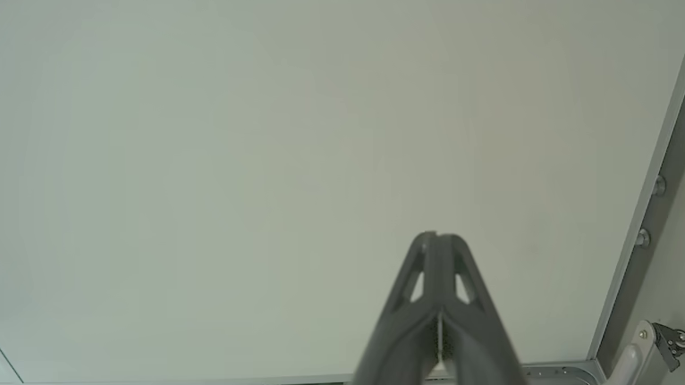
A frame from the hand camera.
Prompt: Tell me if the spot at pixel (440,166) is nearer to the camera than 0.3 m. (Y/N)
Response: N.

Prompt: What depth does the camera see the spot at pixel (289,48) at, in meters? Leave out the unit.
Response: 0.600

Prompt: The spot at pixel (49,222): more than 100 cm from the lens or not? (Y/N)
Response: N.

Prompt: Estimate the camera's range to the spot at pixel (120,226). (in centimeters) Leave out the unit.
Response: 74.3

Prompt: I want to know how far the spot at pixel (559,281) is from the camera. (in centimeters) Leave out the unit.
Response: 74.6

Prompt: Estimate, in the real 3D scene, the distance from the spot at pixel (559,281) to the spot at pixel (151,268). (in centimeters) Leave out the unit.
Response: 70.6

